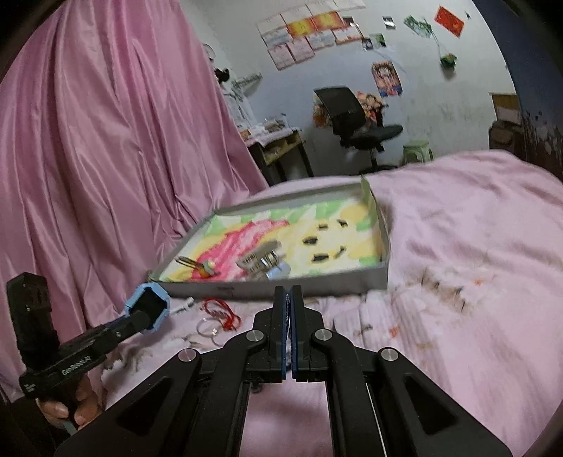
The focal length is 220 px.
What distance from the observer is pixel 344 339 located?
0.243 feet

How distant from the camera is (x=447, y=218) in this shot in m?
0.242

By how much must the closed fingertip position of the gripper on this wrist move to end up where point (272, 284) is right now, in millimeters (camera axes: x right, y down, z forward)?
(-12, 13, 93)

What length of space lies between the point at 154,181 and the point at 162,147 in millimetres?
201

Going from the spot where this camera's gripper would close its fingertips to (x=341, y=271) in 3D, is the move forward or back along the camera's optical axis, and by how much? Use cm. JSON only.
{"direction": "forward", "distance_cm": 6.9}

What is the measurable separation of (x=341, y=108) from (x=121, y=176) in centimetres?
168.3

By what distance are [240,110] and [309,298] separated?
208.3 cm

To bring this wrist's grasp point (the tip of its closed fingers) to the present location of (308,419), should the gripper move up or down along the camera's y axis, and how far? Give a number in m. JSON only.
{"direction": "down", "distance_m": 0.086}

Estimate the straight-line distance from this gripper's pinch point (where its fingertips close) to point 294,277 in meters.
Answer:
0.084

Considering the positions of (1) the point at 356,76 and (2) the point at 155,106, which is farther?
(1) the point at 356,76

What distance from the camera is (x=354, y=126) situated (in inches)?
63.97

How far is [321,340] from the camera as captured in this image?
0.074m

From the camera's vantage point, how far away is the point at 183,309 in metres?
0.261

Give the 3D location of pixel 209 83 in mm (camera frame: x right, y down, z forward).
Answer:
(-436, -916, 992)

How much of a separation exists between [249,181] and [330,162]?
1.291 meters

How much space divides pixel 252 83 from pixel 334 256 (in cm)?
228.0

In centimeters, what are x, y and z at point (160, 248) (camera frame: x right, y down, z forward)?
(-37.9, 3.3, 59.5)

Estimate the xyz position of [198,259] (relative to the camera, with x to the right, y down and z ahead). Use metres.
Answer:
(-0.156, 0.041, 0.378)

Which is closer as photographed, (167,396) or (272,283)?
(167,396)

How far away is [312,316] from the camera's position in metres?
0.095

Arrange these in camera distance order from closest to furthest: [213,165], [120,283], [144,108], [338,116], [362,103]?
[120,283] < [144,108] < [213,165] < [338,116] < [362,103]

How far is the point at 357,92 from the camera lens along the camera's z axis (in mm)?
1639

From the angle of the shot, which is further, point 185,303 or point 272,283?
point 185,303

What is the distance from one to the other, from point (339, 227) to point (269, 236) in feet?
0.386

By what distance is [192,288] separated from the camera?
0.857 ft

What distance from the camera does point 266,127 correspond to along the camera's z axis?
63.40 inches

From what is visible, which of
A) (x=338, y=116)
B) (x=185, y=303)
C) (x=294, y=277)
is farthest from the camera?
(x=338, y=116)
